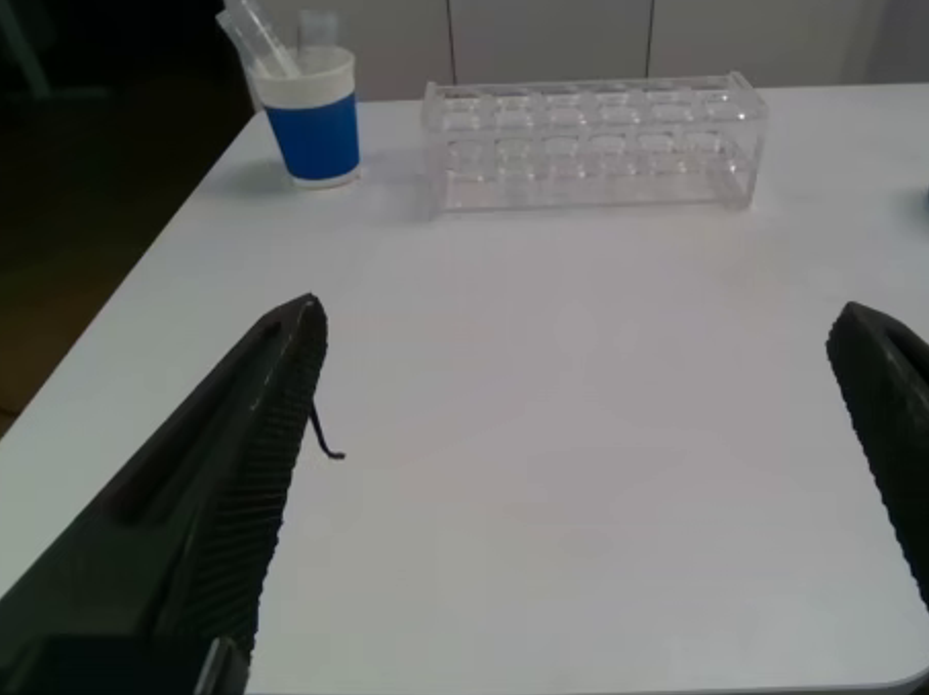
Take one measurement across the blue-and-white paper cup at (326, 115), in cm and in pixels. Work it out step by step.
Physical span: about 6.6 cm
Opposite edges: (276, 136), (355, 103)
Span in pixels = sqrt((355 - 276)^2 + (136 - 103)^2) = 86 px
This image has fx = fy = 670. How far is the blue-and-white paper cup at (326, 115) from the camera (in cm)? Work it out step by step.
Distance = focal length * physical span / span in pixels = 670 * 6.6 / 86 = 51.4 cm
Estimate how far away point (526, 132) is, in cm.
46.5
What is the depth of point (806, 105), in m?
0.628
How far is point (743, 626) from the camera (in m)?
0.250
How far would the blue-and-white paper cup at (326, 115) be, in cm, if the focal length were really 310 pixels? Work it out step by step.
Distance = focal length * physical span / span in pixels = 310 * 6.6 / 86 = 23.8 cm
